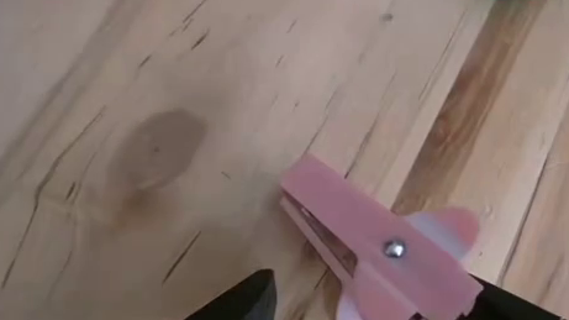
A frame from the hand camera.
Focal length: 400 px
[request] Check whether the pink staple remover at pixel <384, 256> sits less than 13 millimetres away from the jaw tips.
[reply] nope
